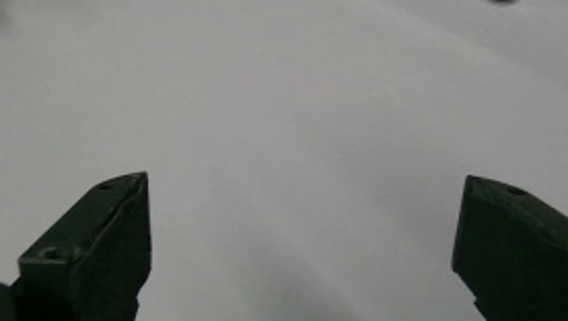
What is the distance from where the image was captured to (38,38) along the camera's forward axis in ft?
0.952

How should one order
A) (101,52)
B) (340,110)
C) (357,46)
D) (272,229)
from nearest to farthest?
(272,229)
(340,110)
(357,46)
(101,52)

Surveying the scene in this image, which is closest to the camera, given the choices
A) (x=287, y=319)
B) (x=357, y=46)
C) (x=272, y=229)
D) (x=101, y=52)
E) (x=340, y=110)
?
(x=287, y=319)

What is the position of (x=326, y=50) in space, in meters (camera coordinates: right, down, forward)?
(0.021, -0.056, 0.232)

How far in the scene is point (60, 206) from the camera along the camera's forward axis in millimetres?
196

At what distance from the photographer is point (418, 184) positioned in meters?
0.175

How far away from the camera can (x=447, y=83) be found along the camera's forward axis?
8.07 inches

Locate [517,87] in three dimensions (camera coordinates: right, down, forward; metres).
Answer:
(0.100, -0.031, 0.197)

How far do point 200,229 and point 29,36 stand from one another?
0.213 metres

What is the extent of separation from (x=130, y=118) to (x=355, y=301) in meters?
0.144

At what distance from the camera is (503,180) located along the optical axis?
171mm

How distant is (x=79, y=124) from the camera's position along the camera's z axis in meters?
0.228

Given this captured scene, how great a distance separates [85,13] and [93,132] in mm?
122

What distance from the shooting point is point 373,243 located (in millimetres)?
162

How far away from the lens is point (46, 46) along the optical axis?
11.12 inches

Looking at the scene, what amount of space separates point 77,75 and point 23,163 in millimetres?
66

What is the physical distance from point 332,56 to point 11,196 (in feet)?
0.561

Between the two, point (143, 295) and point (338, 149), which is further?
point (338, 149)

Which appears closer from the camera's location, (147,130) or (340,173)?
(340,173)

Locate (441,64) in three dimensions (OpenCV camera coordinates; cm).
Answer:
(7.3, -4.4, 21.3)

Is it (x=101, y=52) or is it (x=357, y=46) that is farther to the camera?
(x=101, y=52)

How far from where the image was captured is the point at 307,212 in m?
0.174

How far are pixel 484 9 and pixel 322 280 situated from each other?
0.166m
